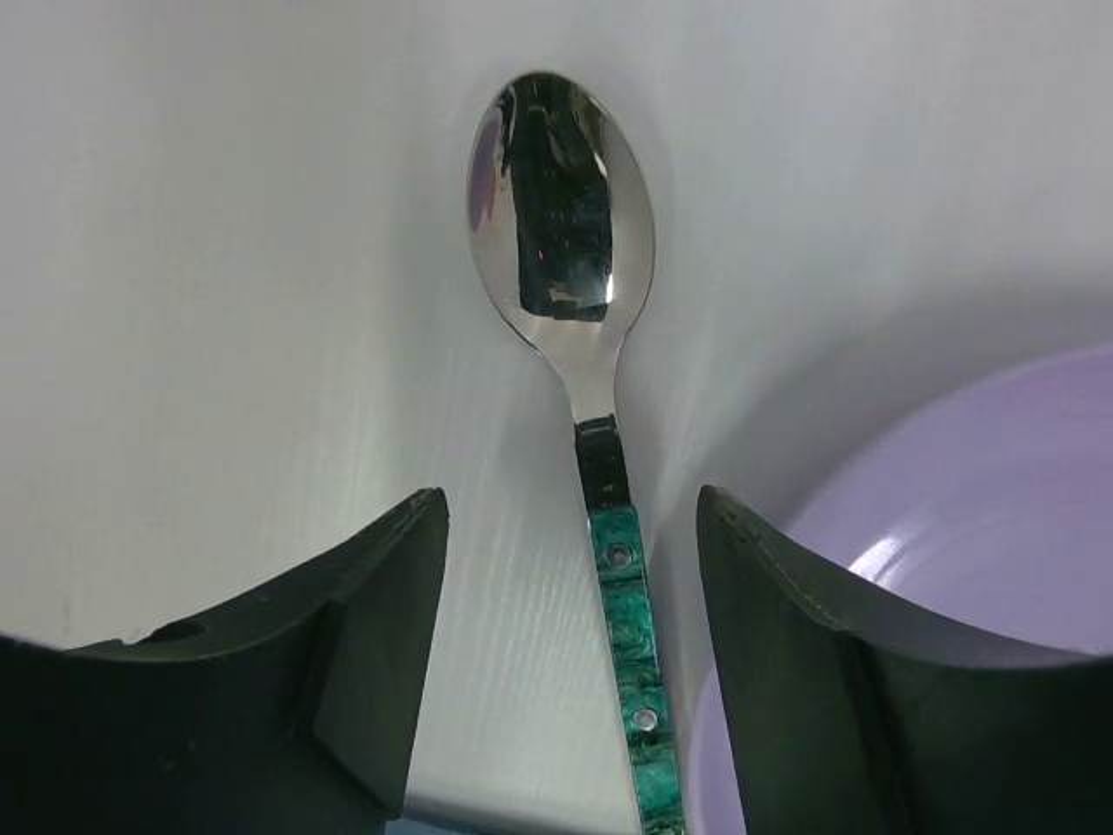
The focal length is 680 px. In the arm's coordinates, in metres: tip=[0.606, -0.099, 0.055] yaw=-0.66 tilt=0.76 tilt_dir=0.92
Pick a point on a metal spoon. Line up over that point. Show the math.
Metal spoon: at (559, 199)
Going straight down, the gripper lands at: (571, 483)
Error right in the picture: about -0.002 m
Error up in the picture: about 0.067 m
Picture right, in the arm's axes = (cos(yaw), sin(yaw)) = (cos(-0.66), sin(-0.66)) = (0.790, -0.613)
Picture up, in the arm's axes = (-sin(yaw), cos(yaw)) = (0.613, 0.790)
Move = error right * picture right + error up * picture up = -0.002 * (0.790, -0.613) + 0.067 * (0.613, 0.790) = (0.039, 0.054) m
Target = tip + move = (0.606, -0.099) + (0.039, 0.054) = (0.645, -0.045) m
Distance to move = sqrt(0.039^2 + 0.054^2) = 0.067 m
Lined up before moving (within 0.02 m)? 0.067 >= 0.02, so no
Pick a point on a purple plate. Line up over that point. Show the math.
Purple plate: at (976, 512)
Going straight down, the gripper lands at: (571, 483)
Error right in the picture: about 0.102 m
Error up in the picture: about -0.007 m
Picture right, in the arm's axes = (cos(yaw), sin(yaw)) = (cos(-0.66), sin(-0.66)) = (0.790, -0.613)
Picture up, in the arm's axes = (-sin(yaw), cos(yaw)) = (0.613, 0.790)
Move = error right * picture right + error up * picture up = 0.102 * (0.790, -0.613) + (-0.007) * (0.613, 0.790) = (0.076, -0.068) m
Target = tip + move = (0.606, -0.099) + (0.076, -0.068) = (0.682, -0.167) m
Distance to move = sqrt(0.076^2 + (-0.068)^2) = 0.102 m
Lined up before moving (within 0.02 m)? 0.102 >= 0.02, so no
